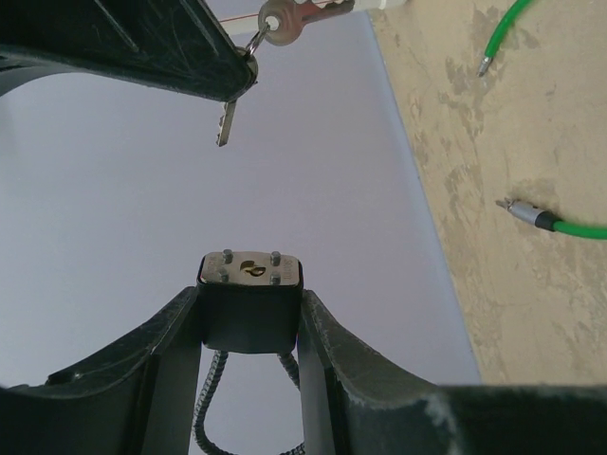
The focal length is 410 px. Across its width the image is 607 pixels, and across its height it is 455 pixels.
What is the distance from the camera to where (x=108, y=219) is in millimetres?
708

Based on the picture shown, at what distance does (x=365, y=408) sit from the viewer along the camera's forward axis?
44mm

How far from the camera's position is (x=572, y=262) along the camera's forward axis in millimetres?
493

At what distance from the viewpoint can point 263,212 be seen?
2.511ft

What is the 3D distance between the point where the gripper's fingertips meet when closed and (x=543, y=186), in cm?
47.6

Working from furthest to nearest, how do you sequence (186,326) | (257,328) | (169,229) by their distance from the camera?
1. (169,229)
2. (257,328)
3. (186,326)

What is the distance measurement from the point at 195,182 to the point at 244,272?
2.145 feet

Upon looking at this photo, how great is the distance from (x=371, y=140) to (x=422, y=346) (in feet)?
1.348

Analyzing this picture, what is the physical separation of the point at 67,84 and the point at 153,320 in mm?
792

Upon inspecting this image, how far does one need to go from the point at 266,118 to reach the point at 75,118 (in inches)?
14.01

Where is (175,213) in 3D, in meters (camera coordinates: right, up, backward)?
(-0.235, 0.025, -0.733)

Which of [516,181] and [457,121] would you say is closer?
[516,181]

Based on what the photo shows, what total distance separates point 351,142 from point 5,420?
81.0 cm

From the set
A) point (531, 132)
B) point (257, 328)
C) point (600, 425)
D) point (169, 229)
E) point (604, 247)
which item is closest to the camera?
point (600, 425)

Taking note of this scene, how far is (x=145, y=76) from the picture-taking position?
0.416 feet

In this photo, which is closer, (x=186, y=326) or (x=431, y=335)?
(x=186, y=326)

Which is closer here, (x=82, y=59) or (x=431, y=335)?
(x=82, y=59)

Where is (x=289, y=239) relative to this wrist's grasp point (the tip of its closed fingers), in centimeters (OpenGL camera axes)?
(-0.8, 0.3, -62.3)

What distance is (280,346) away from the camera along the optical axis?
0.437 feet

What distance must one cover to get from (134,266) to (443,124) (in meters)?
0.576

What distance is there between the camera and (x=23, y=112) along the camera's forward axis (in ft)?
2.304

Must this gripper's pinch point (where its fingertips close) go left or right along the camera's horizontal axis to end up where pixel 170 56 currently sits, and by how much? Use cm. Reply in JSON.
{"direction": "left", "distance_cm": 2.3}

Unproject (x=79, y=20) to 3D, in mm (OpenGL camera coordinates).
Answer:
(-70, 65, -122)

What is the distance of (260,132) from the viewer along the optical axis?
784 mm

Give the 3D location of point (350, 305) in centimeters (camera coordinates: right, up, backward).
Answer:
(8.7, -14.8, -77.8)

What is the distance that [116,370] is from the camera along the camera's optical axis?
0.240 ft

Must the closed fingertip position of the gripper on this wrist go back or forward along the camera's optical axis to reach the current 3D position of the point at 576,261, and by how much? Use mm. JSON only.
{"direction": "forward", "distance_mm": 340}
